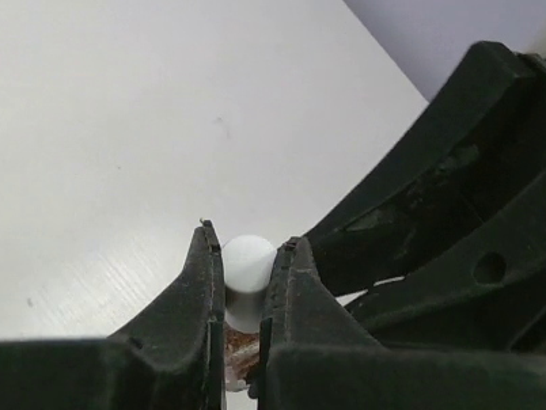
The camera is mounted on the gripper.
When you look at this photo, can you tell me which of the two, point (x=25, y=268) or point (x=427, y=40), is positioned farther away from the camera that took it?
point (x=427, y=40)
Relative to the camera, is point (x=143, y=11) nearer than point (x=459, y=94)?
nope
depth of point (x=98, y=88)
51.6 cm
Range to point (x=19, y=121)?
46.3 cm
